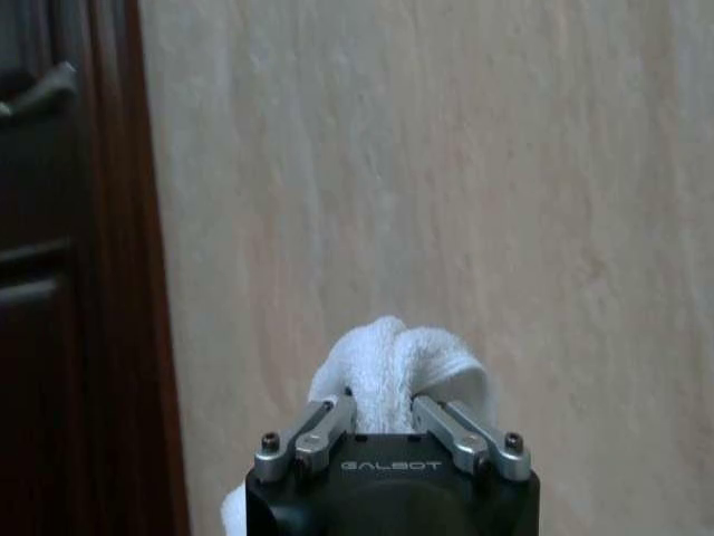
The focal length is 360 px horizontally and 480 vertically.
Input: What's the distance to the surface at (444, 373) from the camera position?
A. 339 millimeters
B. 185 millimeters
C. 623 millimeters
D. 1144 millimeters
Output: B. 185 millimeters
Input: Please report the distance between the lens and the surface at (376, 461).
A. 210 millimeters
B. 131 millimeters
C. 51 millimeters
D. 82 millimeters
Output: B. 131 millimeters
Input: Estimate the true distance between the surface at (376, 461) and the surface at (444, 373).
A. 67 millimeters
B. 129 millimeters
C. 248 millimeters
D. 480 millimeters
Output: A. 67 millimeters
